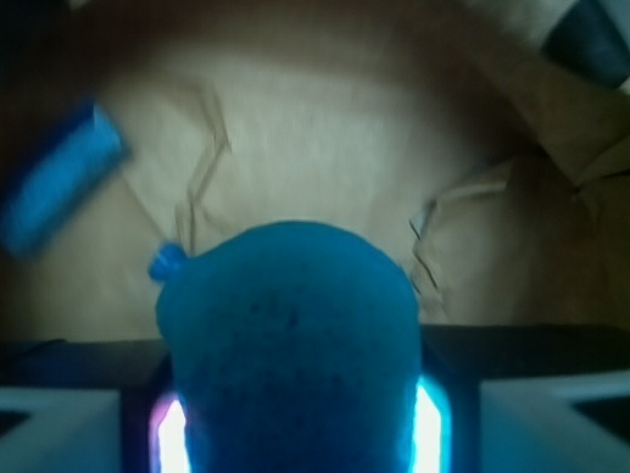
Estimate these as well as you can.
Q: camera to the spot at pixel <566, 7> distance pls
A: 9.2 centimeters
Q: How far is the spot at pixel <302, 15> from where the picture was taken?
A: 15.9 centimeters
Q: I want to know how far the spot at pixel <390, 9> is from the camera.
A: 15.7 centimeters
Q: What depth would a depth sensor at the camera report for the spot at pixel <533, 101>?
A: 13.3 centimeters
Q: What's the z-distance of the spot at pixel <26, 284> from the camera?
A: 16.6 centimeters
Q: The spot at pixel <344, 23> is how far from the spot at pixel <302, 15>?
A: 1.8 centimeters
